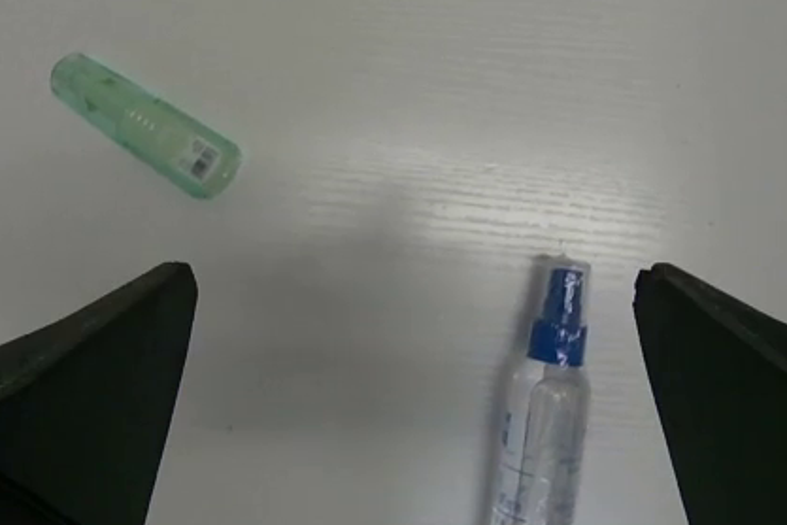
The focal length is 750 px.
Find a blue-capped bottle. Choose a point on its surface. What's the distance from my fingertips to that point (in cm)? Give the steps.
Where the fingertips would meet: pixel (413, 278), depth ≈ 14.9 cm
Blue-capped bottle: pixel (536, 476), depth ≈ 28.4 cm
Ahead = object depth − fingertip depth = 28.4 − 14.9 = 13.5 cm
Right of the fingertips ≈ 4.5 cm
Down from the fingertips ≈ 9.6 cm
Total distance = √(ahead² + right² + down²) = √(13.5² + 4.5² + 9.6²) = 17.2 cm
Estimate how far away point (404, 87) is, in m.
0.319
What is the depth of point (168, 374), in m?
0.133
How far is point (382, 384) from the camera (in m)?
0.309
